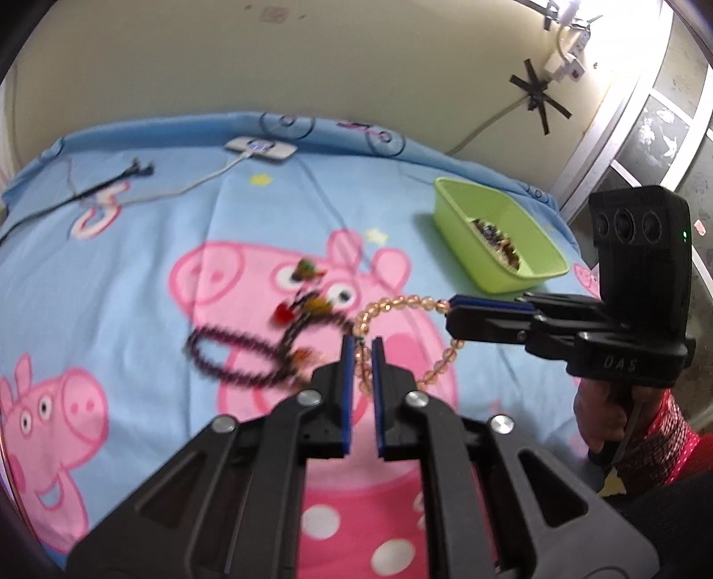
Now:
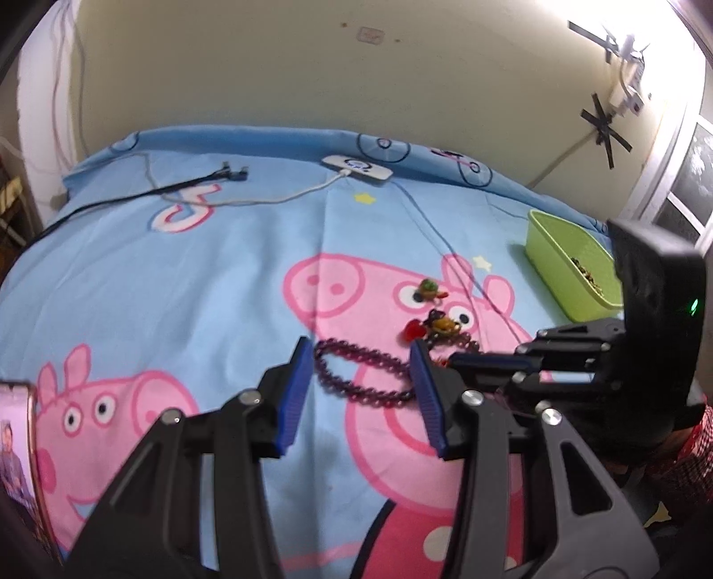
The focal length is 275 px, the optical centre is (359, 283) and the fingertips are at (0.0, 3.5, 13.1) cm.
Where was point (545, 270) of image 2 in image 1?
[452, 239]
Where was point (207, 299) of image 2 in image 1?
[109, 299]
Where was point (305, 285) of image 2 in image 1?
[188, 276]
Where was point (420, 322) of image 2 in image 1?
[288, 304]
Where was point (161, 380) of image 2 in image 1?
[79, 376]
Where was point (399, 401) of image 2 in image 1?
[268, 382]
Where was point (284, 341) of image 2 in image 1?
[167, 330]
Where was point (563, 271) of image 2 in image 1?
[466, 240]
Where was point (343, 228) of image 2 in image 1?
[232, 213]
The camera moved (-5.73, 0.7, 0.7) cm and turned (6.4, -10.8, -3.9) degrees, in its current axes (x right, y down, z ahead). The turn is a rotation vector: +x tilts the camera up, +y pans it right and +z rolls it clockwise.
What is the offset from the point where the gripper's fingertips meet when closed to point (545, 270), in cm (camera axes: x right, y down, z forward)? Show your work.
Match in image 1: (452, 239)
Lens distortion: too large to triangulate
Estimated depth: about 27.3 cm
Right of the camera: about 22.0 cm
Down from the camera: about -1.5 cm
From the fingertips = (right, down, depth) - fingertips = (22.0, -1.5, 27.3) - (0.0, 3.5, 13.1) = (22.0, -5.0, 14.2) cm
Between the fingers? no
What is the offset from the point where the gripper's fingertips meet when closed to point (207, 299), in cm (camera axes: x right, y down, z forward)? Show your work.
Match in image 1: (109, 299)
Lens distortion: too large to triangulate
Estimated depth: about 17.1 cm
Right of the camera: about -10.6 cm
Down from the camera: about 1.2 cm
From the fingertips = (right, down, depth) - fingertips = (-10.6, 1.2, 17.1) - (0.0, 3.5, 13.1) = (-10.6, -2.3, 4.0) cm
Between the fingers? no
